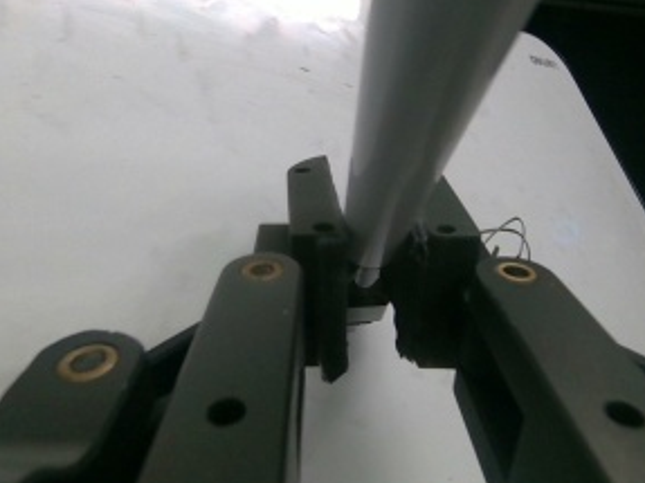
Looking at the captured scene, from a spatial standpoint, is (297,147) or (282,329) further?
(297,147)

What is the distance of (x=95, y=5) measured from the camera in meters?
0.121

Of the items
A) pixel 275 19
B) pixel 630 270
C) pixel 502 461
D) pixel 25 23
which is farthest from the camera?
pixel 630 270

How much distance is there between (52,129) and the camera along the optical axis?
10.2cm

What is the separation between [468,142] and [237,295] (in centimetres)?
14.4

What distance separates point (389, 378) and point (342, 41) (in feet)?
0.381

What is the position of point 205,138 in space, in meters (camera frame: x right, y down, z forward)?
(-0.029, -0.026, 0.123)

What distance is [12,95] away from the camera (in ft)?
0.330

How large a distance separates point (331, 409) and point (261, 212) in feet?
0.165

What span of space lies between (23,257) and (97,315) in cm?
1.7

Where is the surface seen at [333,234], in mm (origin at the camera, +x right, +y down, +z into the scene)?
(2, -1, 85)

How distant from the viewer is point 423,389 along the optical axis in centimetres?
12.7

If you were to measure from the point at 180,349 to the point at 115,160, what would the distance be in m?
0.053

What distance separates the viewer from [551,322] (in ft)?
0.223

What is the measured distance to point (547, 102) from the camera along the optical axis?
0.251 m

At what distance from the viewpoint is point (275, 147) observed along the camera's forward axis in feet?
0.439

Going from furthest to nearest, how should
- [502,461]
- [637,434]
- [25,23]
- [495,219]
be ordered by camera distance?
[495,219], [25,23], [502,461], [637,434]

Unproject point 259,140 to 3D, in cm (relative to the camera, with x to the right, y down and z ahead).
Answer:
(-1.7, -2.7, 13.2)

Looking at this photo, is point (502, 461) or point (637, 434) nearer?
point (637, 434)

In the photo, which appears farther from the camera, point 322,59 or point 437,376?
point 322,59

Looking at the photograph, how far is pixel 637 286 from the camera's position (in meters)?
0.222

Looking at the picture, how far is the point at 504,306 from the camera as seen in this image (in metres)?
0.071

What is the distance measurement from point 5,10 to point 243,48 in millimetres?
59
